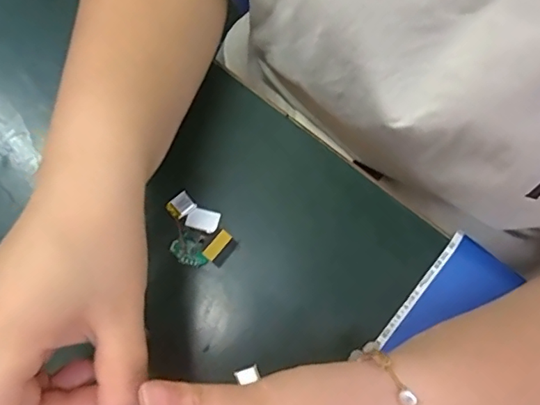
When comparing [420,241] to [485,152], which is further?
[420,241]

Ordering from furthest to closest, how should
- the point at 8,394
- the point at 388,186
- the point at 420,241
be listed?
1. the point at 420,241
2. the point at 388,186
3. the point at 8,394

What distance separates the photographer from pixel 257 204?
19.05 inches

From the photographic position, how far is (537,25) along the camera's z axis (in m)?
0.217

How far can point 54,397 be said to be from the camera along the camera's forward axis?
0.225 metres

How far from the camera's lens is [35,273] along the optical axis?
20.6 cm

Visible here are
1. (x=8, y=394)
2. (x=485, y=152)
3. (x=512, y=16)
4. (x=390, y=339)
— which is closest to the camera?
(x=8, y=394)

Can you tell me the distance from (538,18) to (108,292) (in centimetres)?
21.4

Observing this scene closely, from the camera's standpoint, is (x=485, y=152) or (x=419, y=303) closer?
(x=485, y=152)

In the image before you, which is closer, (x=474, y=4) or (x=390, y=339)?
(x=474, y=4)

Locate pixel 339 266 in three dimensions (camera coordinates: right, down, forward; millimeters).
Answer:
(64, 59, 476)

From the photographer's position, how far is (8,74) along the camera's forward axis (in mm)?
394

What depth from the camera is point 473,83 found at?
0.239m

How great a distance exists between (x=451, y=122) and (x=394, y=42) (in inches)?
1.89

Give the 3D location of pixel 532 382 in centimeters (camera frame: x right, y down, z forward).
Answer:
(12.5, 8.6, 24.6)

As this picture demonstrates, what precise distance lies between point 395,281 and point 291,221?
109 millimetres

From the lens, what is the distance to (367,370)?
0.239m

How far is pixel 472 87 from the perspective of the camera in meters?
0.240

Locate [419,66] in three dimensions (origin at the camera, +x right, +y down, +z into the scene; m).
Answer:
(0.073, -0.067, 0.253)

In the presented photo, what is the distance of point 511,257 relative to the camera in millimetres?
397

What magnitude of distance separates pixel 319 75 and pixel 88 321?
19.0cm

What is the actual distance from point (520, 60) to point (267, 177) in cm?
28.8
